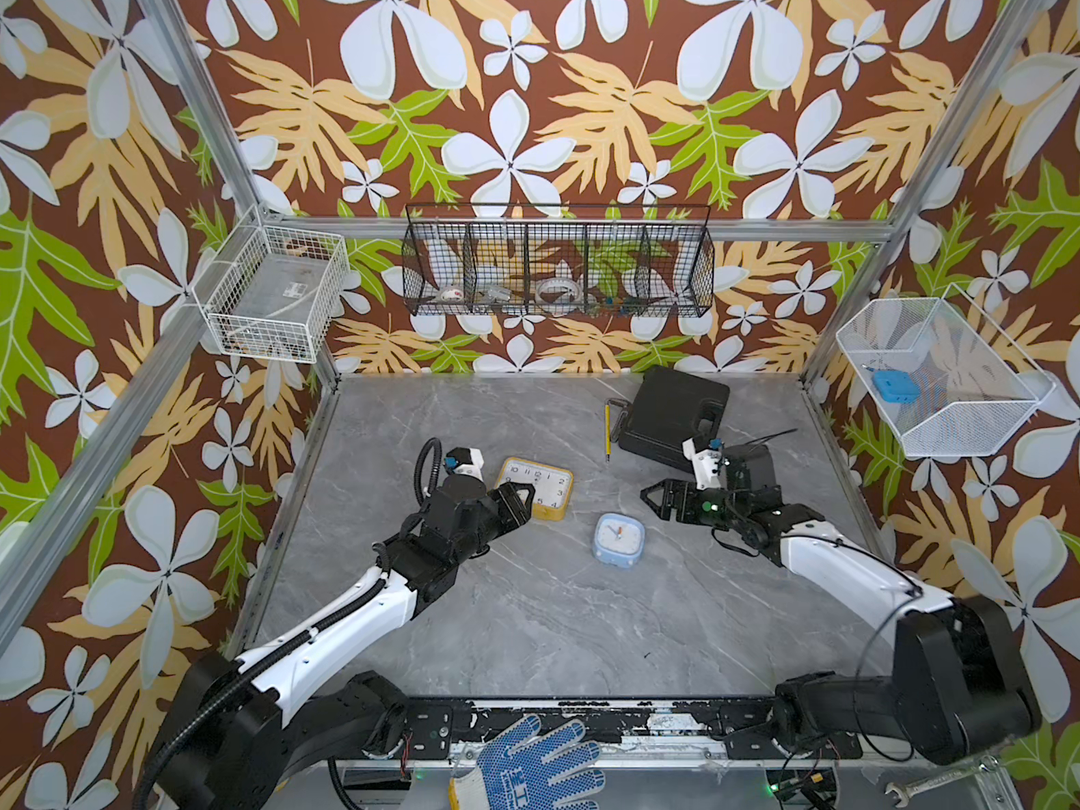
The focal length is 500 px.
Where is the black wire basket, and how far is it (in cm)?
(618, 261), 98.2 cm
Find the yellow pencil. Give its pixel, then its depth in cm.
(608, 415), 115.0 cm
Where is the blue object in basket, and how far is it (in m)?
(899, 387), 0.845 m
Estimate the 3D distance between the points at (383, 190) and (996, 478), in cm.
109.7
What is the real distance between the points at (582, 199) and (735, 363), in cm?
57.9
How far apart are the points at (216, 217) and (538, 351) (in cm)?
67.9
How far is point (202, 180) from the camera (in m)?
0.805
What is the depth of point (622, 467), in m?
1.068
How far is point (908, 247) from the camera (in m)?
0.940
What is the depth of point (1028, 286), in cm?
69.0
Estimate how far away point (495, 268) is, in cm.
100.4
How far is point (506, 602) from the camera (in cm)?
88.4
